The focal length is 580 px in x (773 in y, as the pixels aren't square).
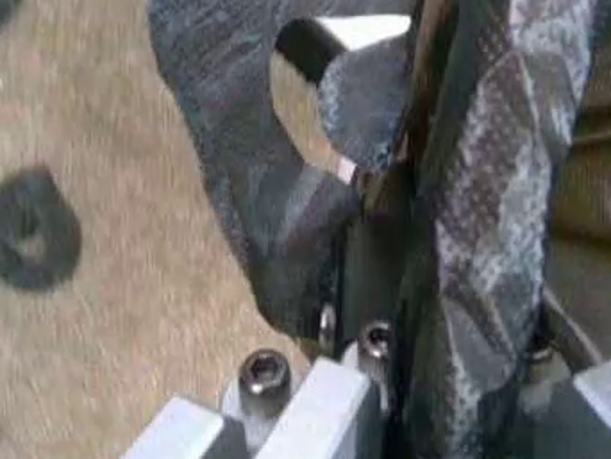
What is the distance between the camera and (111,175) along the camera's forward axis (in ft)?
1.447

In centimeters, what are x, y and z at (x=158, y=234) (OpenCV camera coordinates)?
(-10.9, 0.3, 45.1)

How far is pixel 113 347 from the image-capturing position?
419 mm

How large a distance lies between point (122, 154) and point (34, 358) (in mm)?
123

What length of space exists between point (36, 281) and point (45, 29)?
13.8 cm

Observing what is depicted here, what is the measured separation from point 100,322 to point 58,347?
29mm

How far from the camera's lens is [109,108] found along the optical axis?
0.449 m

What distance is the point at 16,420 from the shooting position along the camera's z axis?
380 millimetres

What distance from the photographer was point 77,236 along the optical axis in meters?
0.420

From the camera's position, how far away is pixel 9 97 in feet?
1.359

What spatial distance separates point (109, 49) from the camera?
45.6cm

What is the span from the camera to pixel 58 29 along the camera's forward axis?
43.8 cm

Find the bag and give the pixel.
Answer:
[499, 124]

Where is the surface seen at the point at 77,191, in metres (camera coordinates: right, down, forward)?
(-0.159, -0.020, 0.426)
